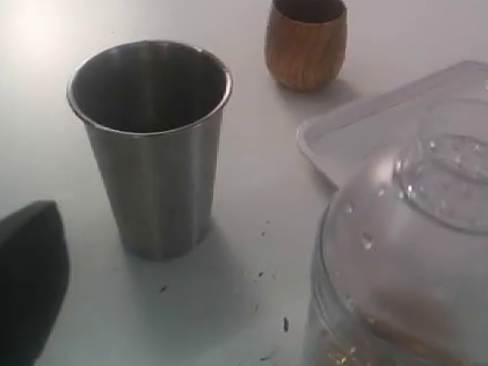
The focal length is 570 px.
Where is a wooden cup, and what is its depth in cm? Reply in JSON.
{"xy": [307, 30], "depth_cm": 48.9}
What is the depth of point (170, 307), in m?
0.356
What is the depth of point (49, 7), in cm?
62.8
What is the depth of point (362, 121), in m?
0.507
